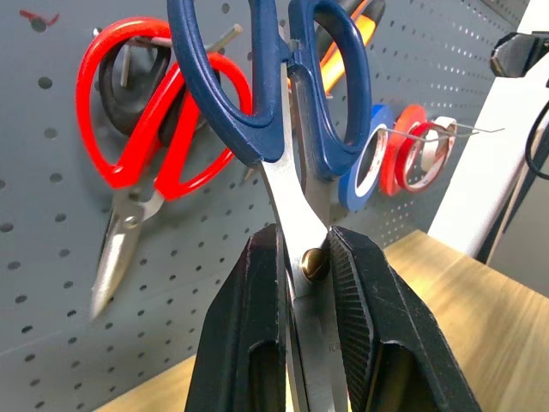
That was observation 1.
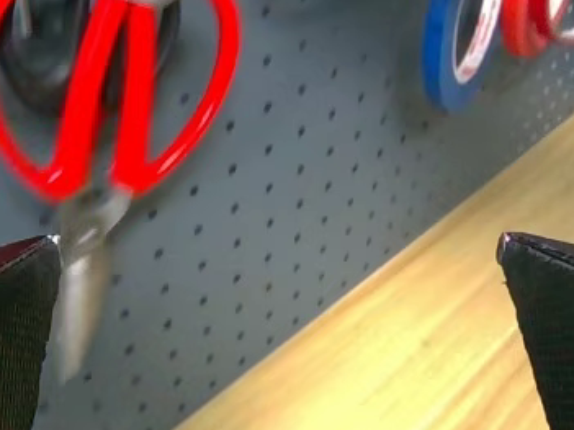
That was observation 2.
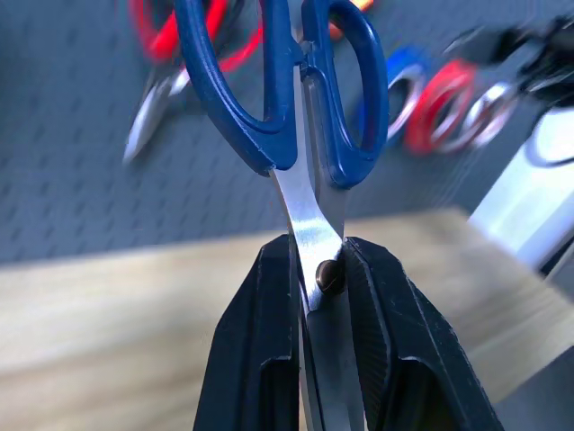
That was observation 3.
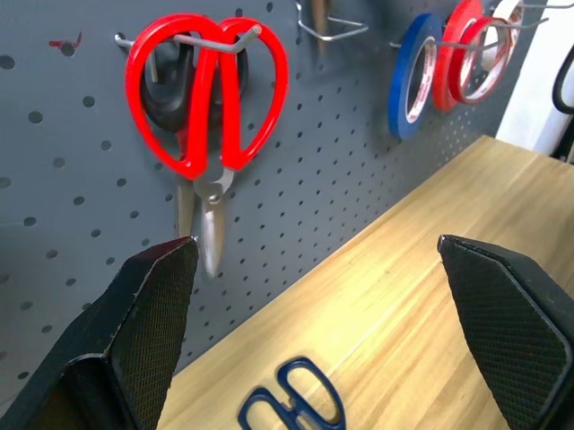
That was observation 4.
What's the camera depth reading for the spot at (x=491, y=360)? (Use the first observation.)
40.4 cm
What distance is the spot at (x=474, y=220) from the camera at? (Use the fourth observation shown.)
46.2 cm
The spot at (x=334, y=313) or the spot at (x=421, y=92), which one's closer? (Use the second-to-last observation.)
The spot at (x=334, y=313)
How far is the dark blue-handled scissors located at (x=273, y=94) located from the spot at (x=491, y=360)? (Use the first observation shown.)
45.6 cm
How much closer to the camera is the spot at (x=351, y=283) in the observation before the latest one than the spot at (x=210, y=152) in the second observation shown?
20.5 cm
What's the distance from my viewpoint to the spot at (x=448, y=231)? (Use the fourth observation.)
44.7 cm
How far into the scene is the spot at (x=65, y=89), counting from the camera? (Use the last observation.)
16.5 cm
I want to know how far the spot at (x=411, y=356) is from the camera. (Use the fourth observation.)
33.0 cm
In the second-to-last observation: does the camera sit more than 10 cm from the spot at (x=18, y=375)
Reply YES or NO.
YES
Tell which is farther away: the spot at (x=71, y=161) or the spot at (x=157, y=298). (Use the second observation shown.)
The spot at (x=157, y=298)
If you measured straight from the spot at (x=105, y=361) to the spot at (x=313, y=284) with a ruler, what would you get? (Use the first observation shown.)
23.9 cm
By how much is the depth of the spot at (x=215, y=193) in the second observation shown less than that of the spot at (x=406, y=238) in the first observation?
31.5 cm
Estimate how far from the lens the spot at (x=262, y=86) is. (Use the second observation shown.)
29.6 cm
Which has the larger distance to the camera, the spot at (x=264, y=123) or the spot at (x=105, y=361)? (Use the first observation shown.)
The spot at (x=105, y=361)
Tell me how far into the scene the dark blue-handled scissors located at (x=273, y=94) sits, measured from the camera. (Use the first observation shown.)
10.1 cm
